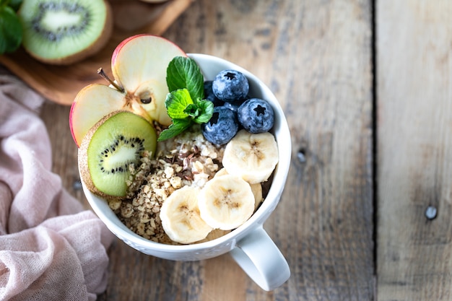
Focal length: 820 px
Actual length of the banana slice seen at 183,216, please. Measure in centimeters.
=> 2.9 cm, roughly.
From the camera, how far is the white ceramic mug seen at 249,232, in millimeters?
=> The depth is 437 mm.
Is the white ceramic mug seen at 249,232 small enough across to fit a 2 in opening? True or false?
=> false
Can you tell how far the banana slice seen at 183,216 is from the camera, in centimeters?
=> The camera is 43.7 cm from the banana slice seen at 183,216.
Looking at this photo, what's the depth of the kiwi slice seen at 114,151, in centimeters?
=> Around 44.2 cm.
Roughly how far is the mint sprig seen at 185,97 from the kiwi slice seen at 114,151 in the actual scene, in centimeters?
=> Approximately 4.8 cm.
